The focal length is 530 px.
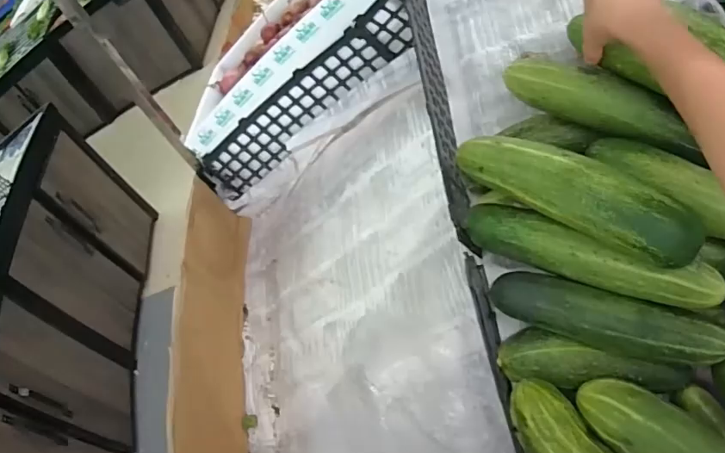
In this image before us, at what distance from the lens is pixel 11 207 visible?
159.4cm

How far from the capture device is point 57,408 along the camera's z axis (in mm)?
1522

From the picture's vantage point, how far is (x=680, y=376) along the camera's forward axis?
16.26 inches

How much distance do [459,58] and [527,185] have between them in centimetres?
25.0

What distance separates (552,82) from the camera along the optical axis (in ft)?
1.44

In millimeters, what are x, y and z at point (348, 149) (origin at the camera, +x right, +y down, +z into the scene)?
(-24, -117, 814)

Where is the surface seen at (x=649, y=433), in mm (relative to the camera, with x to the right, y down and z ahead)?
(225, 167, 356)

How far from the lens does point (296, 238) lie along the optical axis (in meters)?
0.84

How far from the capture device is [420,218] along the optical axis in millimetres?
613

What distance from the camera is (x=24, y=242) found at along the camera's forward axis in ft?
5.41

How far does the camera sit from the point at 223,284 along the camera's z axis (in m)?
0.83

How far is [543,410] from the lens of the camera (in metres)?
0.40

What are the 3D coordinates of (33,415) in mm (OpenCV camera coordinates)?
(-1099, 548, 1392)

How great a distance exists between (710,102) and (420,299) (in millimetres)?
375
